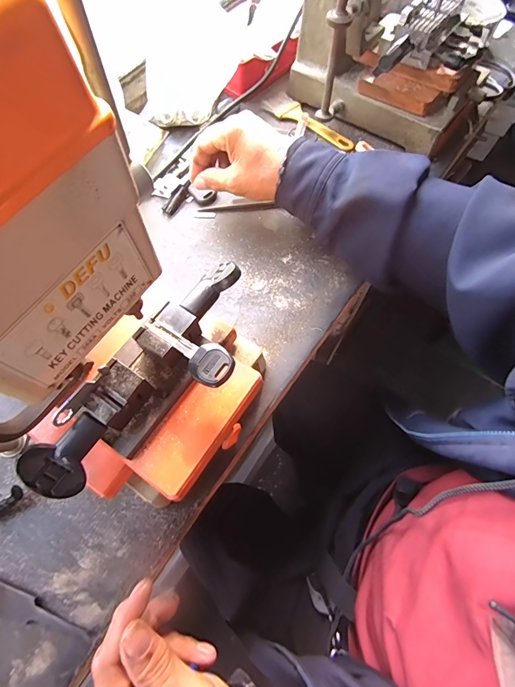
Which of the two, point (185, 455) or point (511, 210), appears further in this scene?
point (511, 210)

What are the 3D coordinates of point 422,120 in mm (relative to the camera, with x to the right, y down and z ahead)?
(198, -267, 438)

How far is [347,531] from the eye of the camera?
46.4cm

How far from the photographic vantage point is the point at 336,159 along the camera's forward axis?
13.85 inches

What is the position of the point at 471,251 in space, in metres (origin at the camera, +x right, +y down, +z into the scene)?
(0.181, -0.077, 0.309)

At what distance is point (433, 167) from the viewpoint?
467 millimetres

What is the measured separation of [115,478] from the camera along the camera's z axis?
0.269 meters

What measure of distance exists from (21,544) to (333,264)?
39.2 cm

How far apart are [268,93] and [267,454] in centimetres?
84.4

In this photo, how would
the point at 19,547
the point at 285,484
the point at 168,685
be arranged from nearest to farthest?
1. the point at 168,685
2. the point at 19,547
3. the point at 285,484

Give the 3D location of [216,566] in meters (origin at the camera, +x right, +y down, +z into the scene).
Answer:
(-0.057, 0.313, 0.514)

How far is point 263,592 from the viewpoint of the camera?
47.0 cm

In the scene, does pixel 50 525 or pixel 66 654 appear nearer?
pixel 66 654

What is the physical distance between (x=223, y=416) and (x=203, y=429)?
1.7 centimetres

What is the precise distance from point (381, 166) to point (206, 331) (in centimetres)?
21.9

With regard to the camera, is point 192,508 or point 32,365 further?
point 192,508

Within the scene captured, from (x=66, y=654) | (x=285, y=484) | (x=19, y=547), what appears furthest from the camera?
(x=285, y=484)

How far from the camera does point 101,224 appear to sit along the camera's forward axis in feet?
0.514

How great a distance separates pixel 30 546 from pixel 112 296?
25.0 cm

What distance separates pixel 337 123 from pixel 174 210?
0.256m

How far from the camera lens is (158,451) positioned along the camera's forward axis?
0.251 meters

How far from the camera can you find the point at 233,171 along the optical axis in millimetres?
367

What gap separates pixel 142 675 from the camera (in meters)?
0.218
